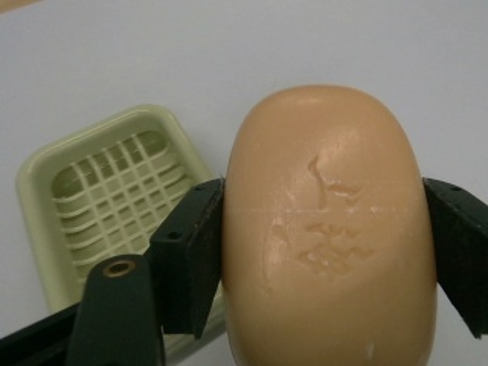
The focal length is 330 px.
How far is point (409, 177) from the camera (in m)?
0.084
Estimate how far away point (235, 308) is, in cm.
7.5
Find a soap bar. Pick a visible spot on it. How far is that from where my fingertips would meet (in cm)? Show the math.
Where the fingertips would meet: pixel (316, 205), depth: about 11.4 cm
Soap bar: pixel (330, 276), depth: about 7.1 cm
Ahead = object depth - fingertip depth = 7.1 - 11.4 = -4.3 cm
Right of the fingertips: about -0.1 cm
Down from the fingertips: about 1.3 cm
Total distance = sqrt(ahead^2 + right^2 + down^2) = sqrt((-4.3)^2 + (-0.1)^2 + 1.3^2) = 4.5 cm
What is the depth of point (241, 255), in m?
0.077
